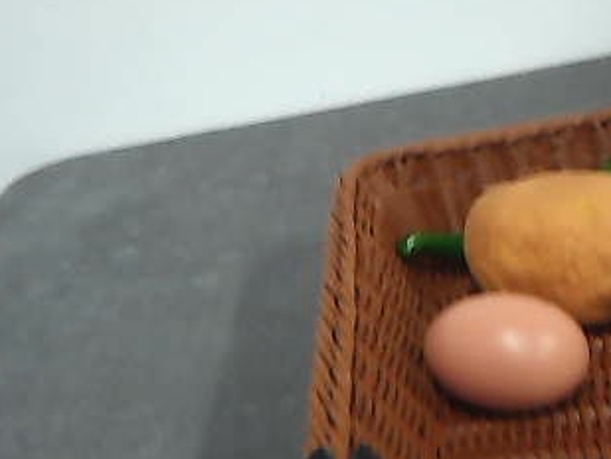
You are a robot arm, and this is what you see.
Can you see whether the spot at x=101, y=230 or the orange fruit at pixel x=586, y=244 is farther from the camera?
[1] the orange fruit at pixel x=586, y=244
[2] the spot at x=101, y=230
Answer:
2
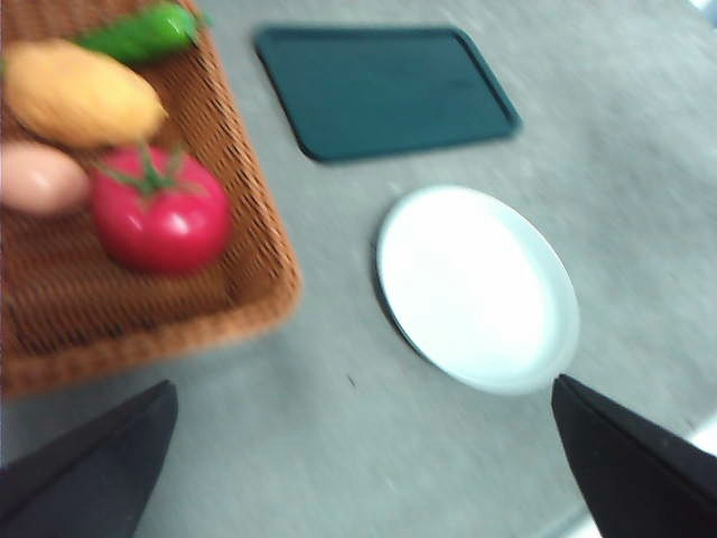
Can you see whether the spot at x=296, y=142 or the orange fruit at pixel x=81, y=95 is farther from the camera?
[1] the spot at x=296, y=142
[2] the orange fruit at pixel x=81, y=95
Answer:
1
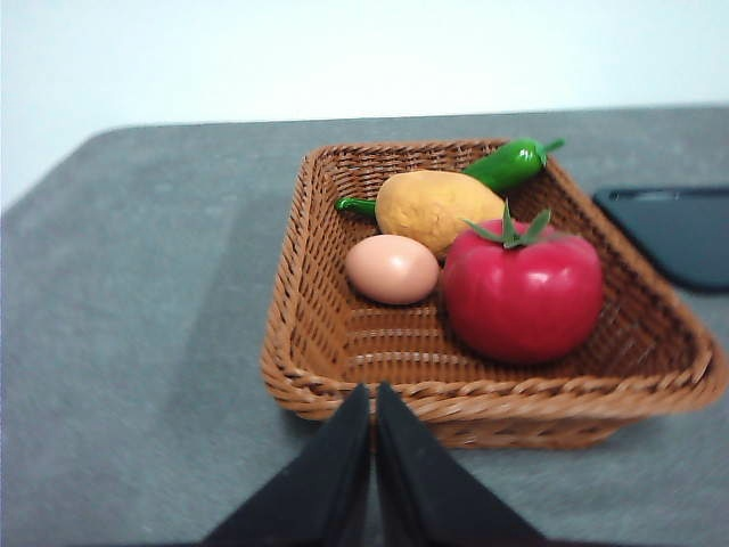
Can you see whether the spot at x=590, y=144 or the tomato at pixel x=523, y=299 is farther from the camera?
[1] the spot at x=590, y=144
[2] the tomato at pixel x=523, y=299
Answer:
1
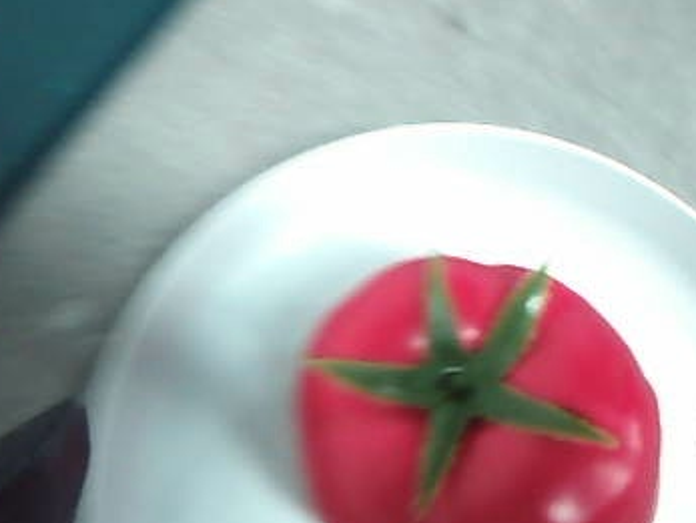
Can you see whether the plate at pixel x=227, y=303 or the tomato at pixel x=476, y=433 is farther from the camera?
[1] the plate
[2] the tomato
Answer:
1
